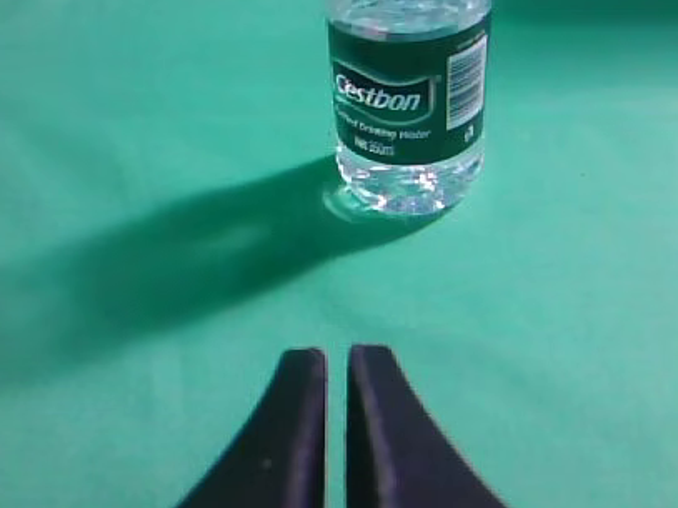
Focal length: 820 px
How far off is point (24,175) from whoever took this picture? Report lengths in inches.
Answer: That's 14.7 in.
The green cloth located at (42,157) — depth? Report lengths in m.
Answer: About 0.383 m.
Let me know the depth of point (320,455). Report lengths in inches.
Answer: Looks like 3.7 in.
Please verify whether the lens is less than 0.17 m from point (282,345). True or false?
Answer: False.
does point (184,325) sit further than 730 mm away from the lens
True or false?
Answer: False.
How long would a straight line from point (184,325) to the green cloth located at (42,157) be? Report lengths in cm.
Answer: It's about 13.7 cm.
